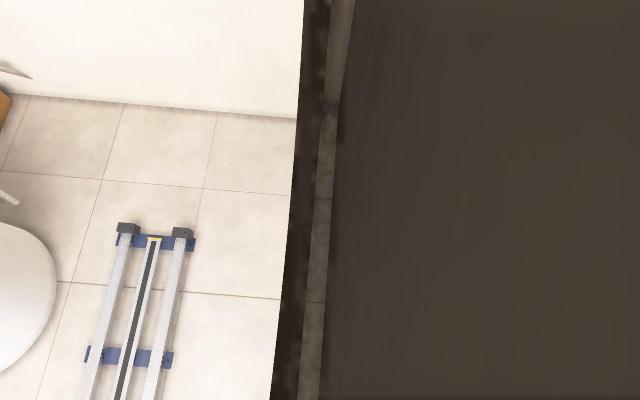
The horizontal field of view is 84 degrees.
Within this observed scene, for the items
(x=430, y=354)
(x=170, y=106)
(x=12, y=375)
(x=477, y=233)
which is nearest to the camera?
(x=477, y=233)

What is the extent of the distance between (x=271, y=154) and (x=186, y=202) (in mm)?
436

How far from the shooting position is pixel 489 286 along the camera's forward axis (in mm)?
153

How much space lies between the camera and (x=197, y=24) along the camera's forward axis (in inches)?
47.45

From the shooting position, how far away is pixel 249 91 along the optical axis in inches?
60.69

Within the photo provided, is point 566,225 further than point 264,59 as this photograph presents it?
No

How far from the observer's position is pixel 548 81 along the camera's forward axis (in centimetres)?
12.5

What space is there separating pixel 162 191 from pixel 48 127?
64.6 cm

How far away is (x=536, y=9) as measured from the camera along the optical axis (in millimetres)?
136

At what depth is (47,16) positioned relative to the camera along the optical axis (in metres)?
1.22

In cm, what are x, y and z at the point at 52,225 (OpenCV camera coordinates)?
(-113.7, 10.8, 150.1)

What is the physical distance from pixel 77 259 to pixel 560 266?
1.74m

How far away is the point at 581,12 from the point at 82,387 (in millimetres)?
1669

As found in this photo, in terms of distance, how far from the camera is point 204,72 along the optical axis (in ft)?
4.74

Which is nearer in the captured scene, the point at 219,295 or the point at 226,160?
the point at 219,295

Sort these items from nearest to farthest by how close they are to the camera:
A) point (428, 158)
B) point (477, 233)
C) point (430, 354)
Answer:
point (477, 233), point (430, 354), point (428, 158)

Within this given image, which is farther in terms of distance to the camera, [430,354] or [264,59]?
[264,59]

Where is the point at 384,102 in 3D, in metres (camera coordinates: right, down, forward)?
(0.083, -0.125, 0.454)

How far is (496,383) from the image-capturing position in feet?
0.46

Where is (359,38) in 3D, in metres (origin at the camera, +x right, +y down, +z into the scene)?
(0.101, -0.413, 0.904)

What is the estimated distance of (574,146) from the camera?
0.11 m

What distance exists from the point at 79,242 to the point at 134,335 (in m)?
0.47

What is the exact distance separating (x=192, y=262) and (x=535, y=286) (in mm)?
1501
